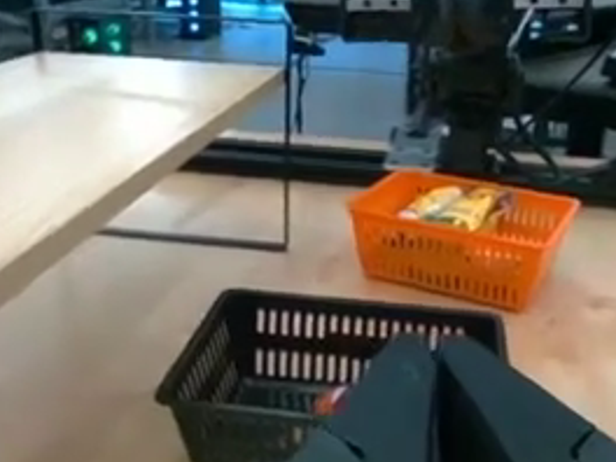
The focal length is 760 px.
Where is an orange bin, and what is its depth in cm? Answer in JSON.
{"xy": [481, 267], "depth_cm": 54.4}
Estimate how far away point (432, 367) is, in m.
0.093
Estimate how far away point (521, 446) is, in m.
0.071
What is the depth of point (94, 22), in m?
3.935
